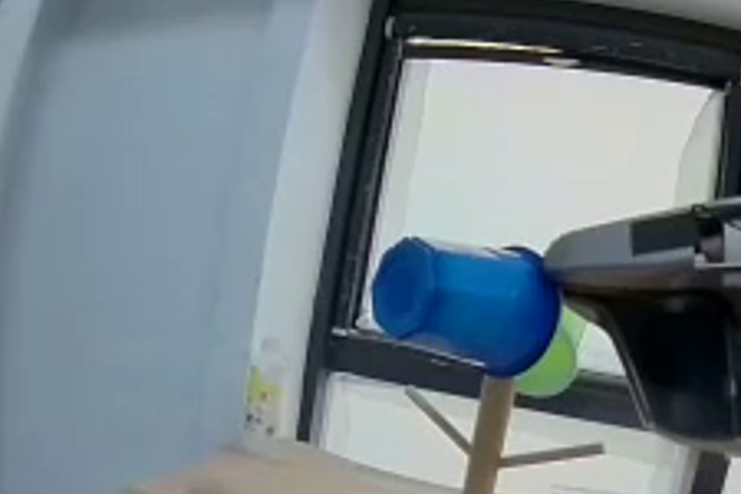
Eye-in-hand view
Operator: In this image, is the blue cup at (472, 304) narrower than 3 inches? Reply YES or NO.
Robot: YES
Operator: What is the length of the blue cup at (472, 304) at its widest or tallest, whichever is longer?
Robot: roughly 3.7 inches
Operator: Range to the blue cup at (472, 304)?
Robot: roughly 9.0 inches
